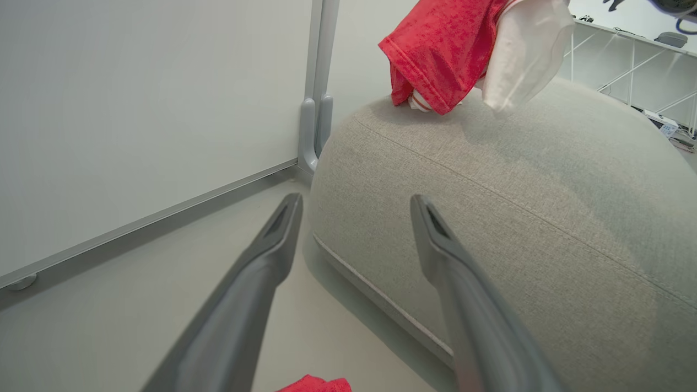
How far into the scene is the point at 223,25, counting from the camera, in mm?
416 millimetres

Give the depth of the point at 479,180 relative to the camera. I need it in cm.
29.3 centimetres

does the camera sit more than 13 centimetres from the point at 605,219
Yes

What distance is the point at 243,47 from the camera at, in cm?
46.1 centimetres

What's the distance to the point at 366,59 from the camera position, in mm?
733 millimetres

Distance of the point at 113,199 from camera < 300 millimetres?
No

